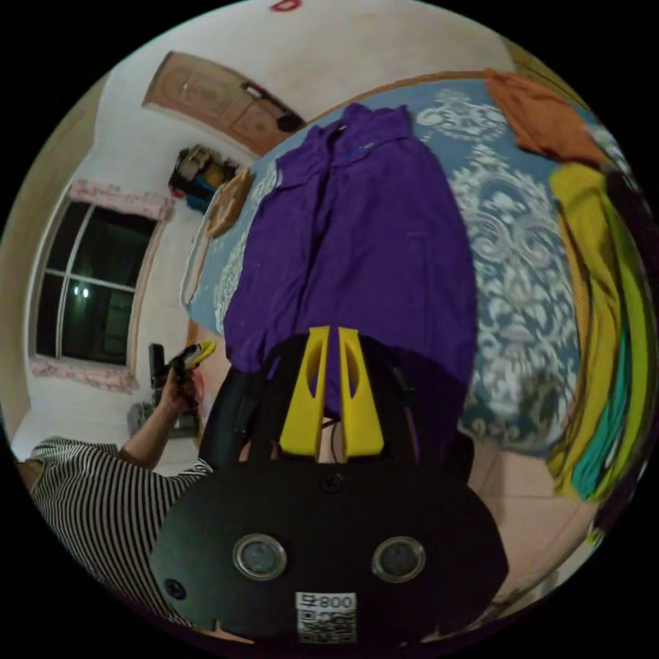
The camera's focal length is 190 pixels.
What is the depth value of the spot at pixel [214, 290] (millimetres)? A rough figure will do. -> About 811 millimetres.
camera to the spot at pixel [349, 272] distance pls
Measure in millimetres. A rough figure will do. -> About 325 millimetres.
What's the depth to the spot at pixel [218, 249] (millimetres)? A rough figure will do. -> About 882 millimetres.
How distant is the spot at pixel [214, 290] from the spot at pixel [292, 313] (millimetres)? A rough figure will do. -> About 645 millimetres.
The spot at pixel [292, 313] or the spot at pixel [379, 289]: which one is nearer the camera? -> The spot at pixel [379, 289].
Which is nearer to the camera, would you say: the spot at pixel [159, 320] or the spot at pixel [474, 302]? -> The spot at pixel [474, 302].
Between the spot at pixel [474, 302] and the spot at pixel [218, 249], what's the distance (millimetres)? A rough figure will do. -> About 1118 millimetres.
